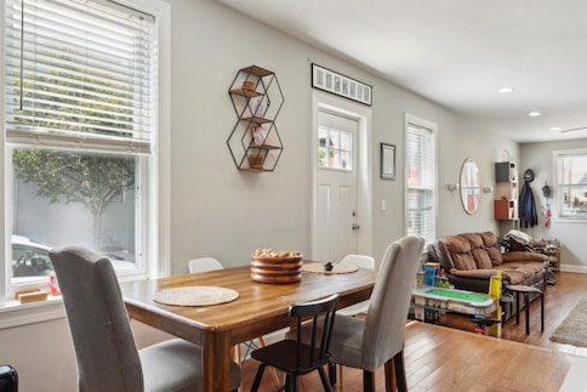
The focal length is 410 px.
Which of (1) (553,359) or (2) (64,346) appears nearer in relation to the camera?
(2) (64,346)

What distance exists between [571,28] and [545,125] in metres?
4.32

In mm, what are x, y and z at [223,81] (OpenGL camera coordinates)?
(-496, 807, -2953)

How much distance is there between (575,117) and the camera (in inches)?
252

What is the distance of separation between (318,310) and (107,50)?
1.90 meters

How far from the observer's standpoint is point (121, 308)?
1.35 m

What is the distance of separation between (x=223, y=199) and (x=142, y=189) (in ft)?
1.95

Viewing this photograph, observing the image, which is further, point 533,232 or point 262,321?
point 533,232

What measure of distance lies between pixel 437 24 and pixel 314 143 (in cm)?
134

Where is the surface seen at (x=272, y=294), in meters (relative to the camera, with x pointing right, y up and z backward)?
(-0.10, -0.44, -1.85)

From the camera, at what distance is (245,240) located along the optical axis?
310 cm

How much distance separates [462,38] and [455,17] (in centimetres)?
42

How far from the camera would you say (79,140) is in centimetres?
223

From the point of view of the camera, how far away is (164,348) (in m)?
1.83

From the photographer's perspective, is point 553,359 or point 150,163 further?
point 553,359

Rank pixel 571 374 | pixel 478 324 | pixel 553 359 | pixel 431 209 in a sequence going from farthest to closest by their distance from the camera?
pixel 431 209, pixel 478 324, pixel 553 359, pixel 571 374

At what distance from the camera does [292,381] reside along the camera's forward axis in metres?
1.58

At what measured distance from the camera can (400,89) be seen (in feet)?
16.4

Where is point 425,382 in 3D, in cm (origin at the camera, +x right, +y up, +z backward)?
(86, -123, -268)

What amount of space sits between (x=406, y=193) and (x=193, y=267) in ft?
10.6

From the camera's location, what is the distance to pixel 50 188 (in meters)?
2.17

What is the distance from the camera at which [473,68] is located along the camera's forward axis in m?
4.27

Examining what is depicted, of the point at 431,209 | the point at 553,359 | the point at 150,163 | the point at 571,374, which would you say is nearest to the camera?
the point at 571,374
